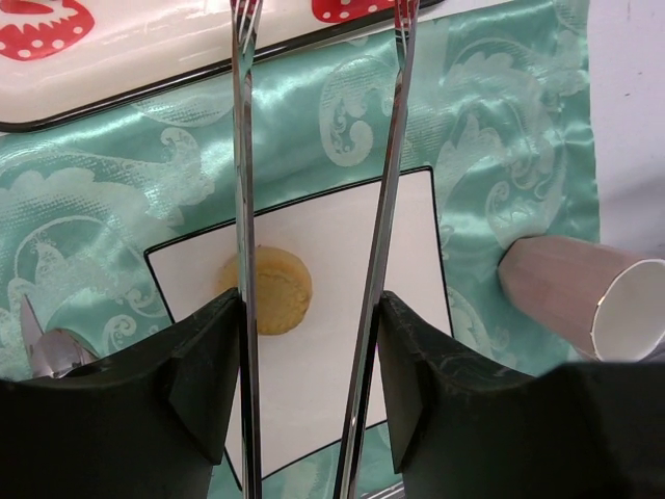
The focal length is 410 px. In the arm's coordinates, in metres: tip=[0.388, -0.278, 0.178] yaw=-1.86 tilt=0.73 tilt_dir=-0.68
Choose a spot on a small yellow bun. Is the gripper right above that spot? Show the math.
Small yellow bun: at (283, 274)
Going straight down, the gripper lands at: (249, 233)
Error right in the picture: about 0.017 m
Error up in the picture: about -0.024 m
Picture right, in the arm's axes = (cos(yaw), sin(yaw)) = (cos(-1.86), sin(-1.86)) = (-0.285, -0.958)
Picture up, in the arm's axes = (-sin(yaw), cos(yaw)) = (0.958, -0.285)
Move = error right * picture right + error up * picture up = 0.017 * (-0.285, -0.958) + (-0.024) * (0.958, -0.285) = (-0.028, -0.009) m
New position = tip + move = (0.388, -0.278) + (-0.028, -0.009) = (0.360, -0.287) m
Length of the move = sqrt((-0.028)^2 + (-0.009)^2) = 0.029 m
Lined up (within 0.02 m)? 0.029 >= 0.02, so no
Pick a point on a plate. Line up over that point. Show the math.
Plate: at (326, 228)
Going straight down, the gripper lands at: (249, 233)
Error right in the picture: about 0.057 m
Error up in the picture: about 0.001 m
Picture right, in the arm's axes = (cos(yaw), sin(yaw)) = (cos(-1.86), sin(-1.86)) = (-0.285, -0.958)
Picture up, in the arm's axes = (-sin(yaw), cos(yaw)) = (0.958, -0.285)
Move = error right * picture right + error up * picture up = 0.057 * (-0.285, -0.958) + 0.001 * (0.958, -0.285) = (-0.015, -0.055) m
New position = tip + move = (0.388, -0.278) + (-0.015, -0.055) = (0.373, -0.333) m
Length of the move = sqrt((-0.015)^2 + (-0.055)^2) = 0.057 m
Lined up already (within 0.02 m)? 0.057 >= 0.02, so no
